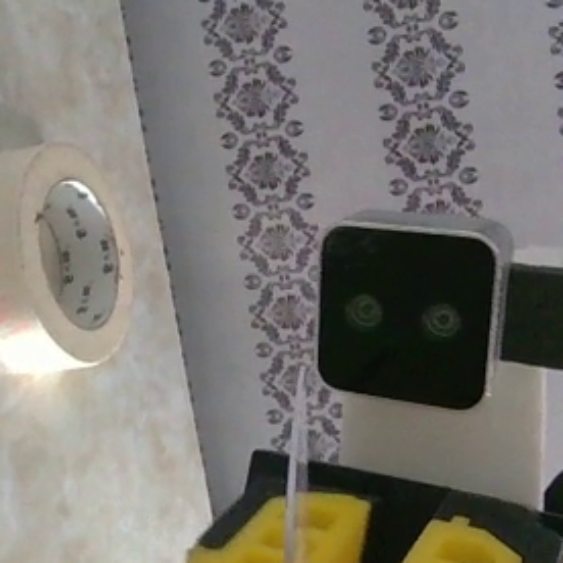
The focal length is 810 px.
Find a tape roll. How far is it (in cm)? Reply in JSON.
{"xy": [70, 280], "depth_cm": 46.2}
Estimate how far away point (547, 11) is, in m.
0.591
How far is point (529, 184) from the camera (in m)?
0.616
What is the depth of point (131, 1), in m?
0.661
